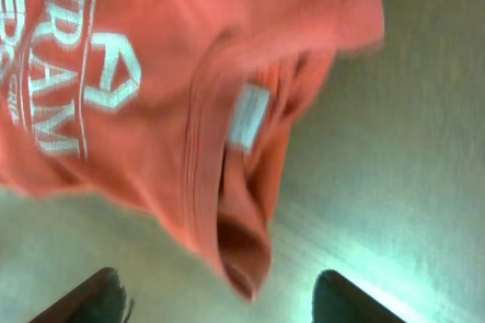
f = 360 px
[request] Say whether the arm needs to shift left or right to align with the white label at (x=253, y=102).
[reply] Right.
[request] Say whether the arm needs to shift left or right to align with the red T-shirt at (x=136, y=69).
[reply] Left.
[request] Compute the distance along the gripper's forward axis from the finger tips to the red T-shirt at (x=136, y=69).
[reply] 11.6cm.
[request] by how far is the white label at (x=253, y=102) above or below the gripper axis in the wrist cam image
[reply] Up by 2.1cm.
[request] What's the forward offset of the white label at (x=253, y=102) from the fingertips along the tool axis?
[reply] 10.5cm.
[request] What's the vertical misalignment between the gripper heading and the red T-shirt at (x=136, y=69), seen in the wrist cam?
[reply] Up by 3.5cm.
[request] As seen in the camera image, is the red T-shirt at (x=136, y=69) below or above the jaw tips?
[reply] Above.
